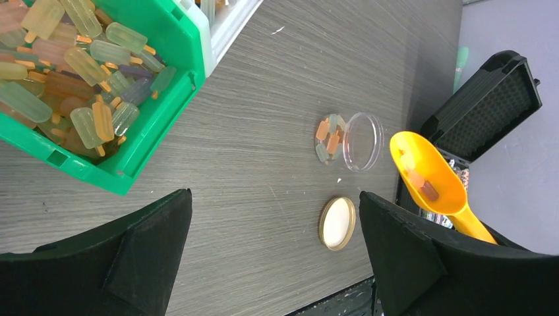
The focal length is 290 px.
### The green bin near [154, 16]: how far in front of the fingers, along the direction the hand points?
11.5 cm

### Is the green bin near [154, 16] left or right of the robot hand?
left

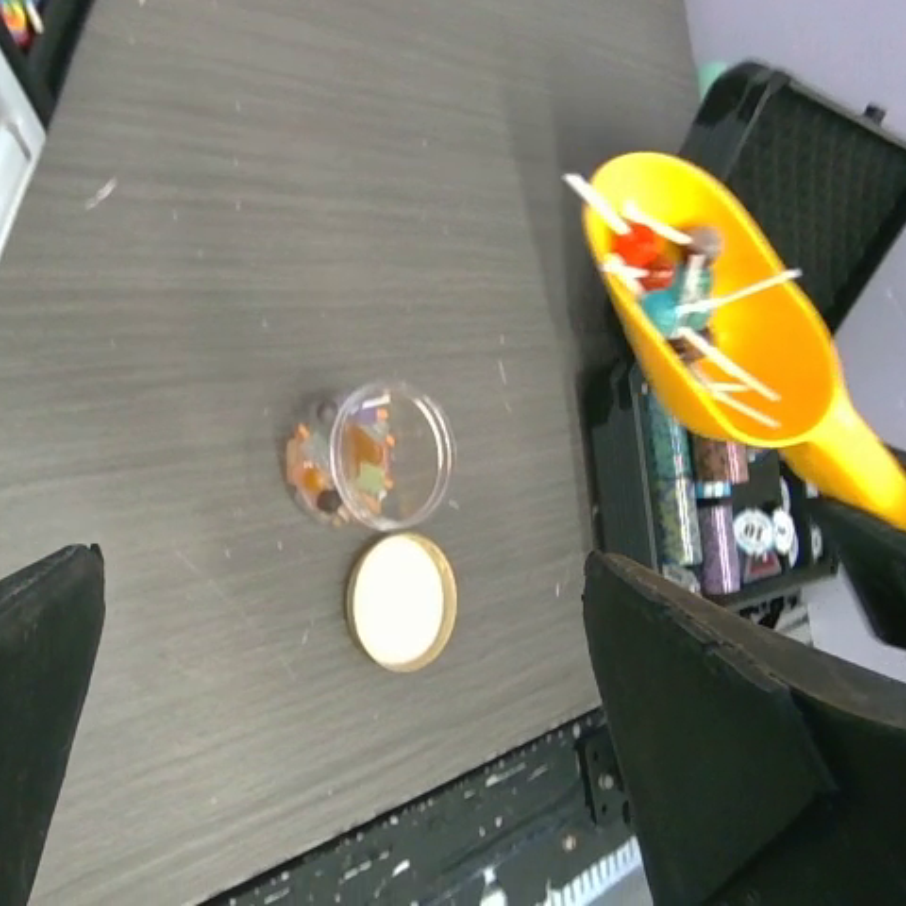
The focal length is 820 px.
### The scoop near [769, 331]: how far in front of the fingers, along the direction the hand points?
14.1 cm

### Is the scoop near [769, 331] left or right of the robot hand?
right

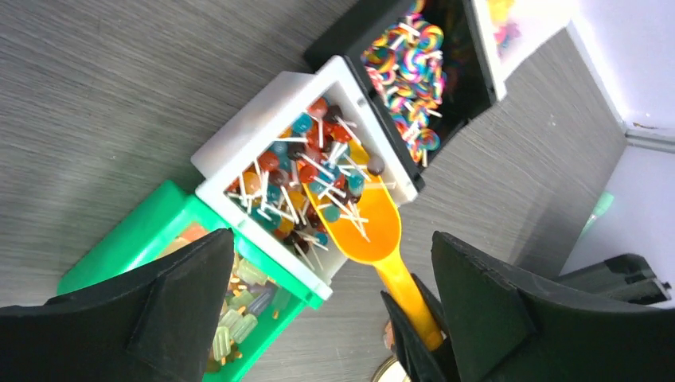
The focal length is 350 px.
### The scoop near [376, 252]: how far in front of the fingers, along the direction the hand points?
6.3 cm

### Is the scoop near [376, 252] left or right of the robot hand?
right

